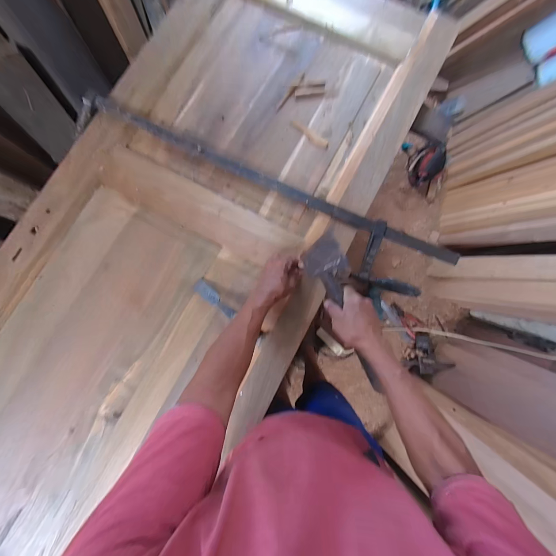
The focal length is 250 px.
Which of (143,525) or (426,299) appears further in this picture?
(426,299)

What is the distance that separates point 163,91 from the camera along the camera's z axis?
2.370 feet

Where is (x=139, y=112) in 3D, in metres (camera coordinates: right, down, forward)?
(-0.393, -0.473, 0.716)

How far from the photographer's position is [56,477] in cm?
57.2

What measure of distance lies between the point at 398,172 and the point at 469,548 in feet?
4.906

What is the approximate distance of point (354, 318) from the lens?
1.513ft

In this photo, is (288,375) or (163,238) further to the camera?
(288,375)

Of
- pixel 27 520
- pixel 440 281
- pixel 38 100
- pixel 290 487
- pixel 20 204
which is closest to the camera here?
pixel 290 487

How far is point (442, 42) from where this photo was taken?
724mm

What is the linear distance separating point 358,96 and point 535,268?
3.292ft

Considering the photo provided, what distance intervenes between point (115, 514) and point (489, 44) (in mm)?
1927

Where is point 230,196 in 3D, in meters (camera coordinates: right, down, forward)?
(-0.131, -0.224, 0.686)

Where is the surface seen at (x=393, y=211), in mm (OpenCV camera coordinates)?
(595, -344, 1298)

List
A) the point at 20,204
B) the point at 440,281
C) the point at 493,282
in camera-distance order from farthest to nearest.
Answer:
the point at 440,281 → the point at 493,282 → the point at 20,204

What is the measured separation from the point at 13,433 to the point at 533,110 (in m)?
1.955

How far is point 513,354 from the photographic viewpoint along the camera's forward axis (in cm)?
113.3

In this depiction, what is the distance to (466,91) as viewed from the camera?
4.224 feet

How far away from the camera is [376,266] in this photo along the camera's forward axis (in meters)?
1.405

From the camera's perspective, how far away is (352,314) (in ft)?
1.525

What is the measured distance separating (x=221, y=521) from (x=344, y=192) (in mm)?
675

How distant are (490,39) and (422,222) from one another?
32.88 inches

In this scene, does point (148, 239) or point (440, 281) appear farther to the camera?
point (440, 281)

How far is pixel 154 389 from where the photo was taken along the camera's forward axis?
612 millimetres
